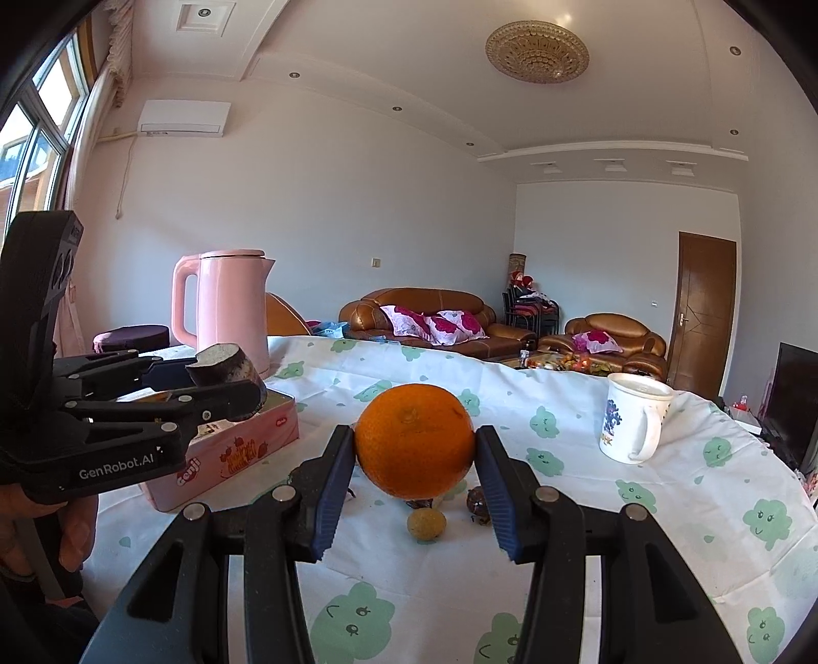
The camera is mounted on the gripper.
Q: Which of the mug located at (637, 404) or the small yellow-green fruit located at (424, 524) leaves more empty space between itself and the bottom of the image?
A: The mug.
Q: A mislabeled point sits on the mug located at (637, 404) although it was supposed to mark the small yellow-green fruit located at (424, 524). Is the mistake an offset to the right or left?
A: Right.
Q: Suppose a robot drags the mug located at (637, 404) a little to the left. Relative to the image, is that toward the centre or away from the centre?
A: Toward the centre.
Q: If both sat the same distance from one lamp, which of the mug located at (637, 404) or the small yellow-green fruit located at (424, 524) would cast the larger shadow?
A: The mug.
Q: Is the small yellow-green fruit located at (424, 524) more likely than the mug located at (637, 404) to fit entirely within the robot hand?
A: Yes.
